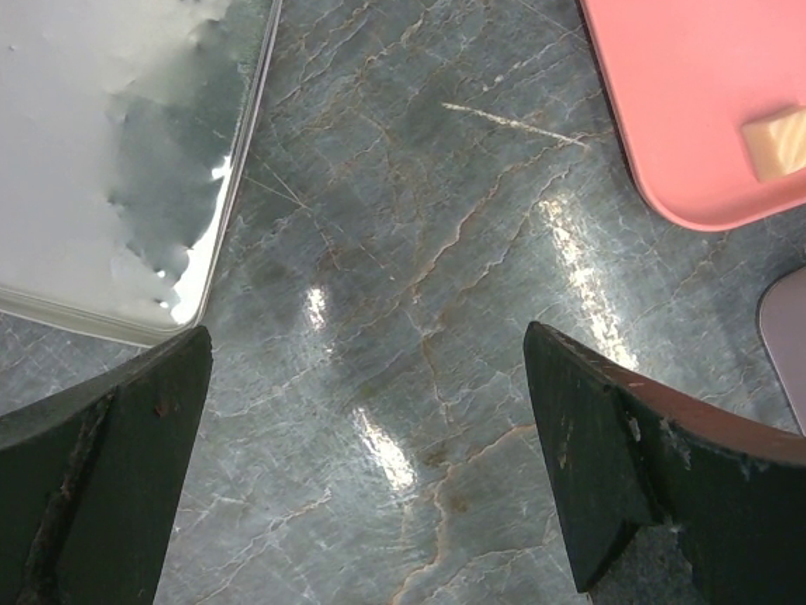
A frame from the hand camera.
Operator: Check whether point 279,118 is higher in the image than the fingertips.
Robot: Yes.
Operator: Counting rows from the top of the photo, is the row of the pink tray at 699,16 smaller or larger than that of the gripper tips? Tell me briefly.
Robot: The row number is smaller for the pink tray at 699,16.
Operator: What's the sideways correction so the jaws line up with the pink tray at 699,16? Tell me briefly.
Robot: Approximately 14.3 cm to the right.
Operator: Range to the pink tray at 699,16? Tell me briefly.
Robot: Depth: 23.4 cm.
